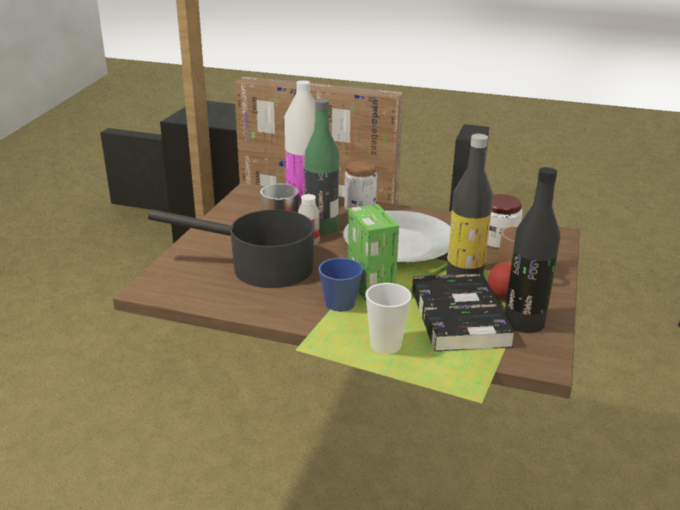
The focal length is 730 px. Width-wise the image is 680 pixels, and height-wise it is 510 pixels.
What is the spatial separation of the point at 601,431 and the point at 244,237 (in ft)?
4.79

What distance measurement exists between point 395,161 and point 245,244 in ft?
4.18

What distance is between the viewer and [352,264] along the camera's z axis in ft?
4.58

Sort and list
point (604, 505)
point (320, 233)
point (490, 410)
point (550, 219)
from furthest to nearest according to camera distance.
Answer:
point (490, 410) → point (604, 505) → point (320, 233) → point (550, 219)

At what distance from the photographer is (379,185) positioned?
264.4cm

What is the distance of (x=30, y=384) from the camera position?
2.53 metres

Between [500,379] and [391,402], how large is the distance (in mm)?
1278

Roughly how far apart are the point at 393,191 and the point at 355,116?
30.2 cm

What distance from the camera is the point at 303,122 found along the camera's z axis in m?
1.63

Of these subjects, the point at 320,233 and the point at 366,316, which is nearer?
the point at 366,316

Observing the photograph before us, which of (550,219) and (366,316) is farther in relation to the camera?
(366,316)

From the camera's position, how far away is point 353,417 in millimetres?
2402

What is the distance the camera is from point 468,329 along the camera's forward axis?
1.27m

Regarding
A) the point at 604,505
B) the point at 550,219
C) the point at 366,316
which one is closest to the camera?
the point at 550,219

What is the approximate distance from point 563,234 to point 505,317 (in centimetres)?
45.6

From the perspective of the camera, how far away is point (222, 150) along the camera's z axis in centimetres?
290.8

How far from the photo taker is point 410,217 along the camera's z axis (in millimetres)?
1702

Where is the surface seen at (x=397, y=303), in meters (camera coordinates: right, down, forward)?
(0.100, 0.085, 1.276)

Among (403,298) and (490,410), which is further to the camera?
(490,410)

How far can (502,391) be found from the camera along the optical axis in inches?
99.62

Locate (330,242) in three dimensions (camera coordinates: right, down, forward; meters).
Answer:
(-0.022, -0.027, 1.627)

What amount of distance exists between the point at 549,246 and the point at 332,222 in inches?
22.05

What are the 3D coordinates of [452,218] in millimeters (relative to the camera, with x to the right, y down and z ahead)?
(221, -72, 1429)
